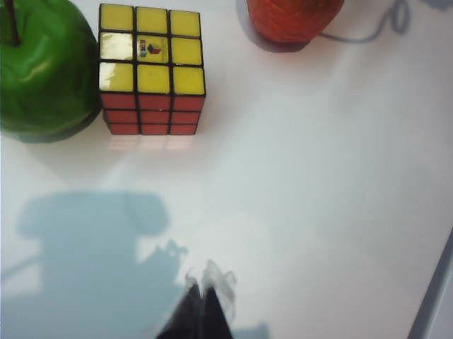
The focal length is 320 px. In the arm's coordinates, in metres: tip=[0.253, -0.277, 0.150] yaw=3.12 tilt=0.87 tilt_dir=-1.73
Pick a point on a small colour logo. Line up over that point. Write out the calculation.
Small colour logo: at (149, 48)
Spot straight below the gripper: (185, 292)
Error right in the picture ≈ -0.032 m
Error up in the picture ≈ 0.126 m
Picture right, in the arm's axes = (cos(yaw), sin(yaw)) = (cos(3.12), sin(3.12)) = (-1.000, 0.022)
Picture up, in the arm's axes = (-sin(yaw), cos(yaw)) = (-0.022, -1.000)
Move = error right × picture right + error up × picture up = -0.032 × (-1.000, 0.022) + 0.126 × (-0.022, -1.000) = (0.029, -0.127) m
Goal = tip + move = (0.253, -0.277) + (0.029, -0.127) = (0.282, -0.404) m
Length of the move = √(0.029² + (-0.127)²) = 0.130 m
Lined up to begin with (within 0.02 m)? 0.130 ≥ 0.02, so no
